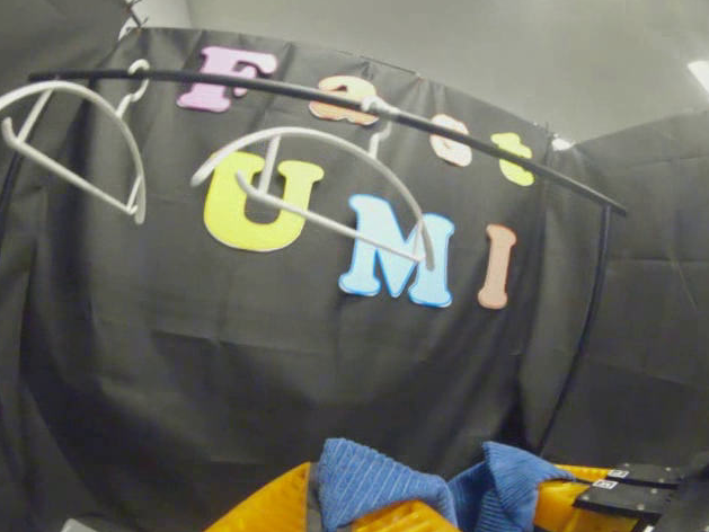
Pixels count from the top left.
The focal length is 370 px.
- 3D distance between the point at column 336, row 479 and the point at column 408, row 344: 77 cm.
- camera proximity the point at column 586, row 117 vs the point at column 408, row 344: The point at column 408, row 344.
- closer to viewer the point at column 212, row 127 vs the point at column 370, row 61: The point at column 212, row 127.
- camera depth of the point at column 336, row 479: 10 cm.
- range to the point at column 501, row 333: 93 cm.
